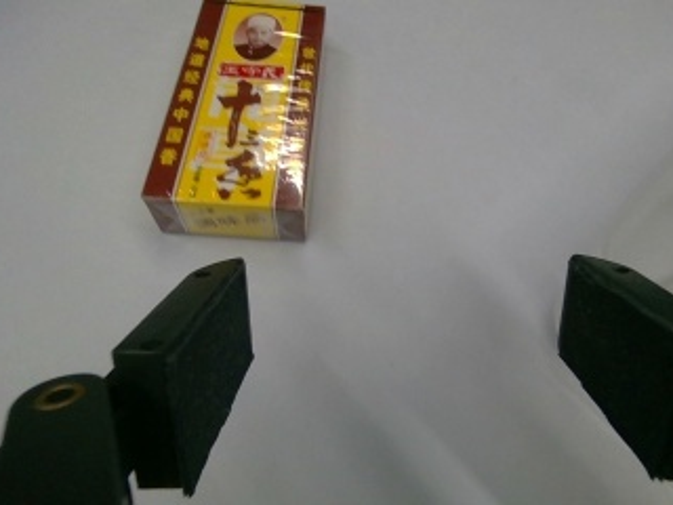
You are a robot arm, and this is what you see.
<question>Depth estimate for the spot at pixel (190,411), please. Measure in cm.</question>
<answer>7 centimeters</answer>
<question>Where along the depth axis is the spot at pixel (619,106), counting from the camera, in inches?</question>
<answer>9 inches</answer>
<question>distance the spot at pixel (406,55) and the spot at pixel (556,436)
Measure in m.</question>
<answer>0.20 meters</answer>
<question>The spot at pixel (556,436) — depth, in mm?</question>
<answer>155 millimeters</answer>
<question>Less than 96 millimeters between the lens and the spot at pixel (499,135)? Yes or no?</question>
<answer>no</answer>
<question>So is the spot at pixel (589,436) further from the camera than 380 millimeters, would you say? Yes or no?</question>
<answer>no</answer>
